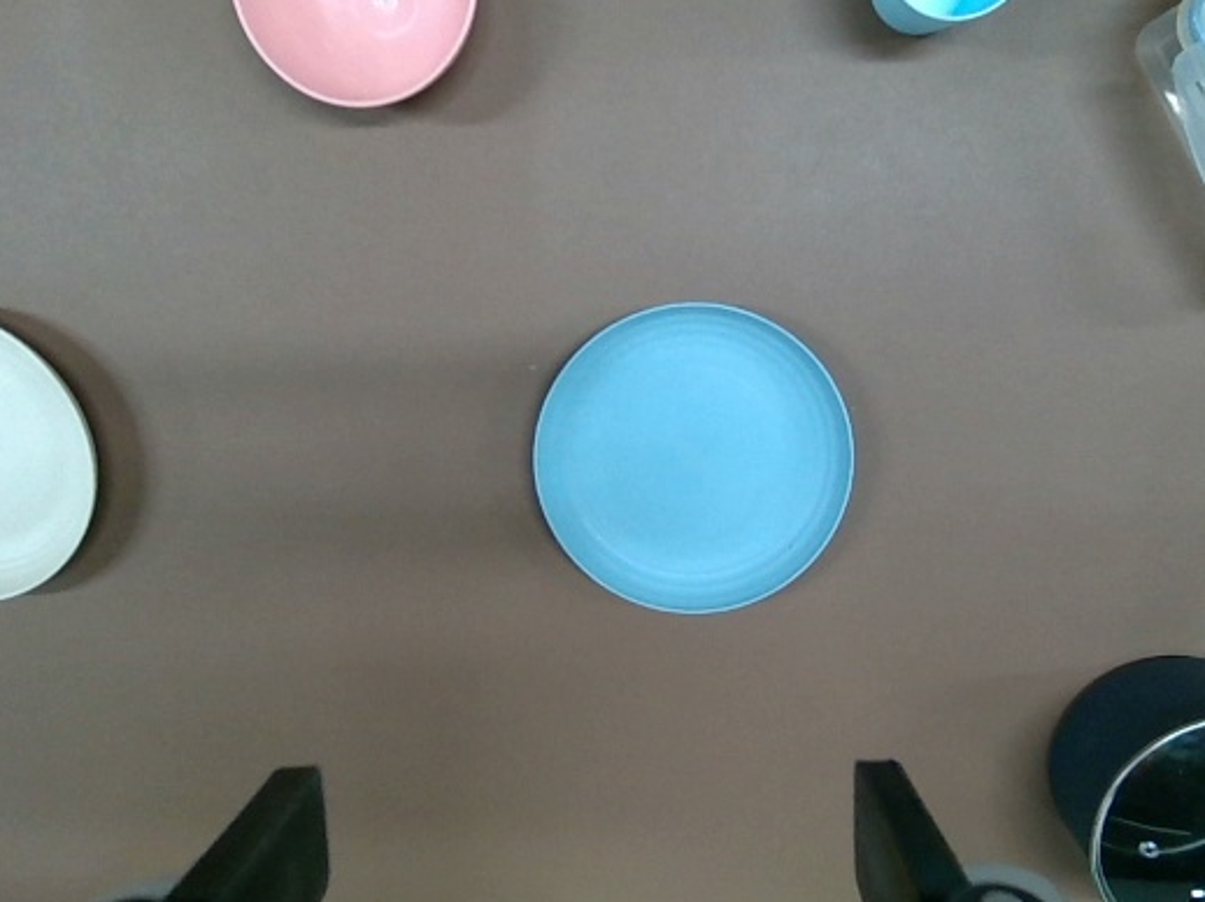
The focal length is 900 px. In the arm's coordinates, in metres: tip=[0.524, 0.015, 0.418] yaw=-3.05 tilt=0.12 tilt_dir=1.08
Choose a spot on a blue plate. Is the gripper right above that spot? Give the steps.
Blue plate: pixel (696, 433)
Spot straight below the gripper: (670, 402)
Offset right in the picture ~ 0.016 m
Offset up in the picture ~ -0.021 m
Picture right, in the arm's axes = (cos(yaw), sin(yaw)) = (cos(-3.05), sin(-3.05)) = (-0.996, -0.091)
Picture up, in the arm's axes = (-sin(yaw), cos(yaw)) = (0.091, -0.996)
Move = offset right * picture right + offset up * picture up = 0.016 * (-0.996, -0.091) + (-0.021) * (0.091, -0.996) = (-0.018, 0.019) m
Goal = tip + move = (0.524, 0.015) + (-0.018, 0.019) = (0.506, 0.034) m
Length of the move = sqrt((-0.018)**2 + 0.019**2) = 0.026 m
Lined up (within 0.02 m)? 0.026 >= 0.02, so no
